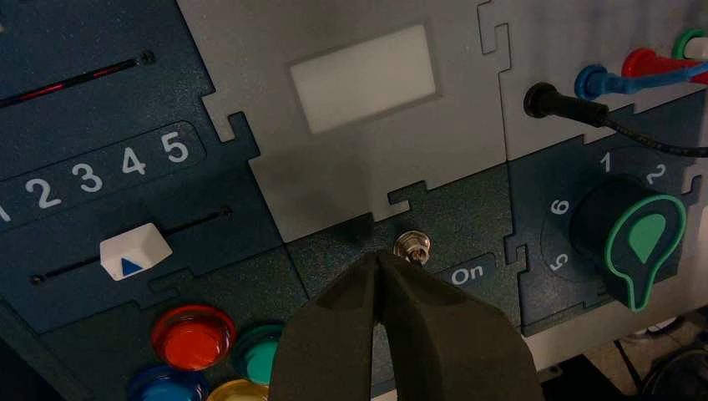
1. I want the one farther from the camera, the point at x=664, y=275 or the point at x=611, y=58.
the point at x=664, y=275
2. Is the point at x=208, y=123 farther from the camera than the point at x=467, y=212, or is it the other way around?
the point at x=467, y=212
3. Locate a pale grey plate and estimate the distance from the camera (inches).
x=364, y=76, 5.0 inches
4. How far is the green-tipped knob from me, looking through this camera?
6.3 inches
